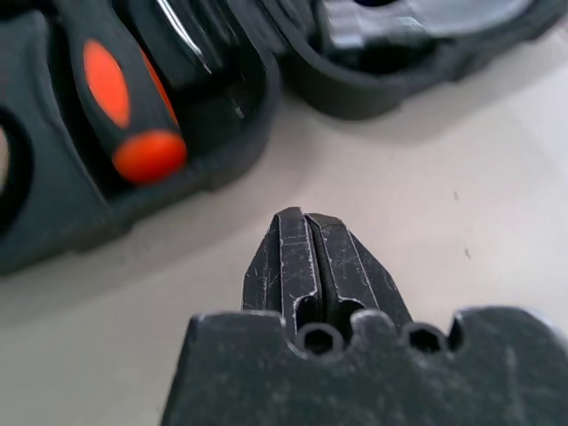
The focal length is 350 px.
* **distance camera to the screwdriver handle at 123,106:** 10.8 centimeters
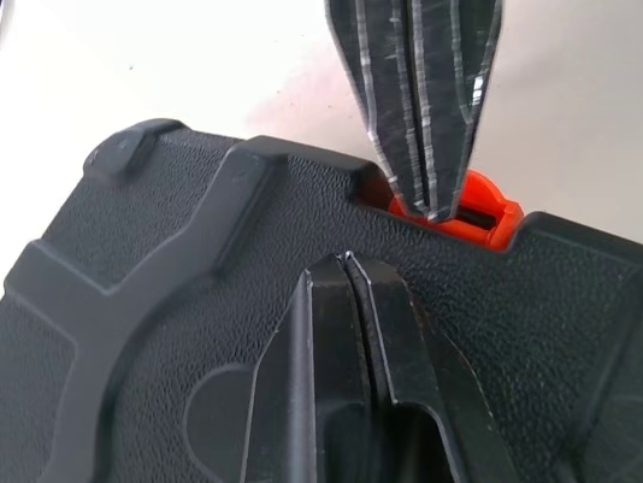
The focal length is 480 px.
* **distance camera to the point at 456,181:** 8.2 centimeters
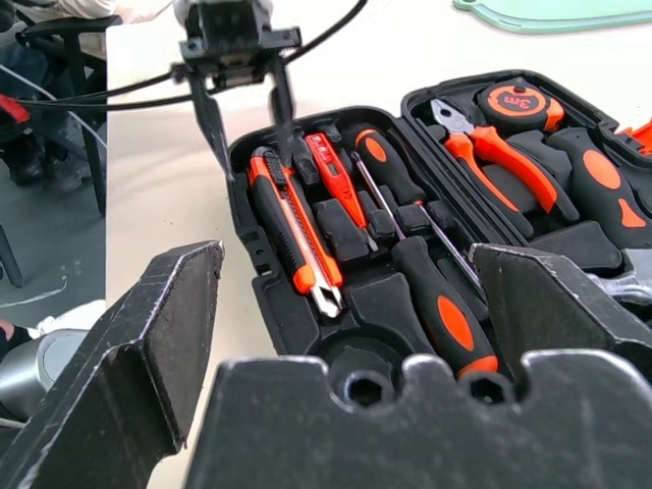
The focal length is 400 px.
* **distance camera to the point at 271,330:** 21.8 centimeters
